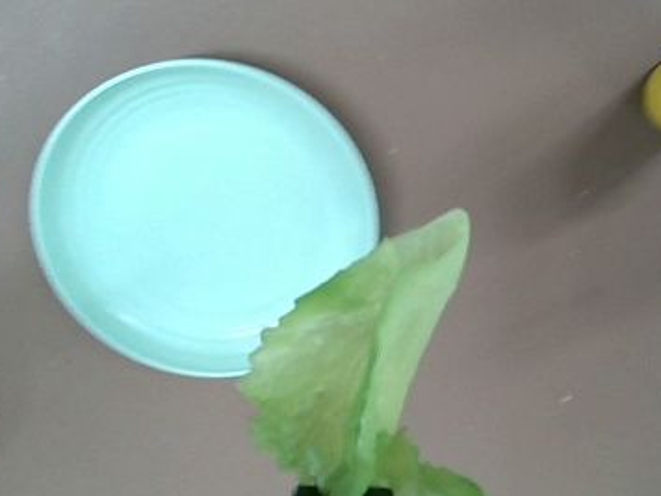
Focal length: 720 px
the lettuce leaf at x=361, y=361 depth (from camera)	6.7 in
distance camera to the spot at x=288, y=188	17.4 in
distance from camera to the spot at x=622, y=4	16.0 in
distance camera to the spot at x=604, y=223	18.0 in
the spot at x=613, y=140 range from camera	17.2 in
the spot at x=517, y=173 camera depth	17.5 in
